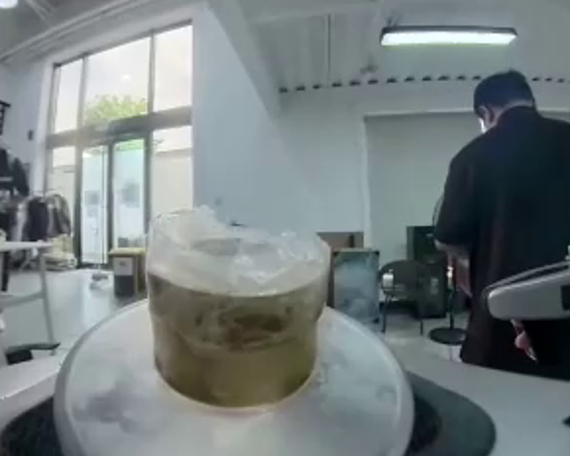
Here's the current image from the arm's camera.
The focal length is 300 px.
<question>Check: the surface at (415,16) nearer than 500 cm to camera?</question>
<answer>Yes</answer>
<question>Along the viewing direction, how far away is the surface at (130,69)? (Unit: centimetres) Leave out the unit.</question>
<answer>450</answer>
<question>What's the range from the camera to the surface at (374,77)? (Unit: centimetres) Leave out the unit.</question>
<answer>361</answer>
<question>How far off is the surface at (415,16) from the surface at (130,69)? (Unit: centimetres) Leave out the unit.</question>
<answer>474</answer>
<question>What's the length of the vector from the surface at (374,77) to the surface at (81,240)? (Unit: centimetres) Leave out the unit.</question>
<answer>544</answer>
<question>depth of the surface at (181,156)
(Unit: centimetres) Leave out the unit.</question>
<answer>436</answer>
